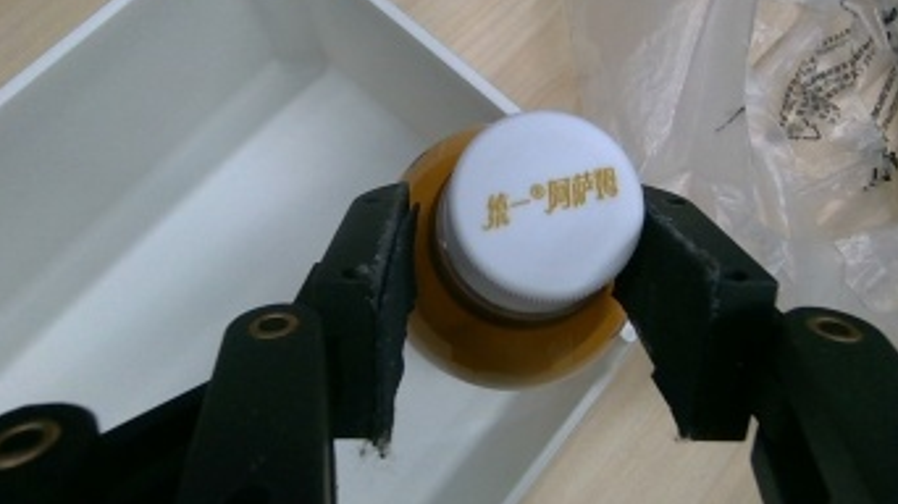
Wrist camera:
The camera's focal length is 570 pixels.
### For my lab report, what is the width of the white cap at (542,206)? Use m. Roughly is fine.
0.03

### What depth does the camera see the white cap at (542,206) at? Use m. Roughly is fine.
0.08

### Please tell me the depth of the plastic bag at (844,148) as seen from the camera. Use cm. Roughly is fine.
27

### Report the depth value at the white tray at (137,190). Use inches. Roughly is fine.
10

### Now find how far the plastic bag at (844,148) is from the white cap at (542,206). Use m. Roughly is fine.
0.25

